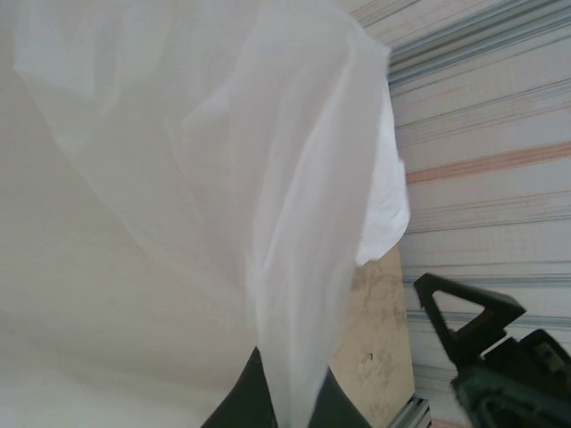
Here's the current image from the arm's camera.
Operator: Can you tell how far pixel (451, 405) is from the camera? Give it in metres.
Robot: 0.703 m.
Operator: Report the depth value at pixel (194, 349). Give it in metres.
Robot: 0.299 m.
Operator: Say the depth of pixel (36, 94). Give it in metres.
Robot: 0.243 m.
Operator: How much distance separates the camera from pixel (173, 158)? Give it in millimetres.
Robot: 302 mm.
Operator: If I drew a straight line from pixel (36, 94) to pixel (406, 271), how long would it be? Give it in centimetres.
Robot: 71.6 cm.
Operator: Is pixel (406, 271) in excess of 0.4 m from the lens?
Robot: Yes.
